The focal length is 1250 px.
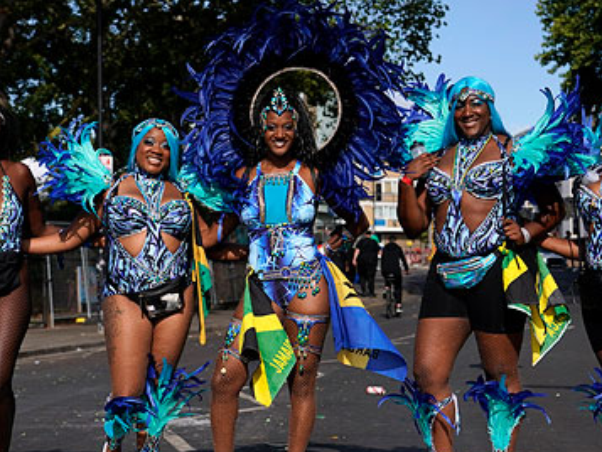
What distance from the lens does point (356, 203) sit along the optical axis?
21.3 ft

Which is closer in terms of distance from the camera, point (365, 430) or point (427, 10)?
point (365, 430)

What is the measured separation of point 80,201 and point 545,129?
2.50 m

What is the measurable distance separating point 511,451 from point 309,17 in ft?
8.05

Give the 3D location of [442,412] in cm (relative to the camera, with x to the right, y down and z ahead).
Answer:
(72, 95, 636)

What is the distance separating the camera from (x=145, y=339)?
254 inches

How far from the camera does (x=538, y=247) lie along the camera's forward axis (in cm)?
652

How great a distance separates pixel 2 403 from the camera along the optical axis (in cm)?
628

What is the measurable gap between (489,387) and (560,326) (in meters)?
0.50

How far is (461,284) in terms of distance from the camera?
20.7 feet

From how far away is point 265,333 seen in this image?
630 centimetres

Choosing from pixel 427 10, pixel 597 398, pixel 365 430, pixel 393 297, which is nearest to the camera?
pixel 597 398

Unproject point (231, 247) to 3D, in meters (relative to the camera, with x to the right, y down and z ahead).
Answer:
(-0.37, 0.11, 6.70)

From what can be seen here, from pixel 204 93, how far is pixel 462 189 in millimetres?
1431

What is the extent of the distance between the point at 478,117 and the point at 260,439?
3.46m

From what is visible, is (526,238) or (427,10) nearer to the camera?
(526,238)

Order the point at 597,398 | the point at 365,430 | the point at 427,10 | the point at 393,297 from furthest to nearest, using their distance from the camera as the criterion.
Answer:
the point at 427,10
the point at 393,297
the point at 365,430
the point at 597,398

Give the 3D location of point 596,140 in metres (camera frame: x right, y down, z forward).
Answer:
(1.51, -0.44, 6.48)

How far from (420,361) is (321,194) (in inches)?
39.4

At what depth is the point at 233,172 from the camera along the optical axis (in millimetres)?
6592

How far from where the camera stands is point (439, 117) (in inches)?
262

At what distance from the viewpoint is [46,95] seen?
34465mm
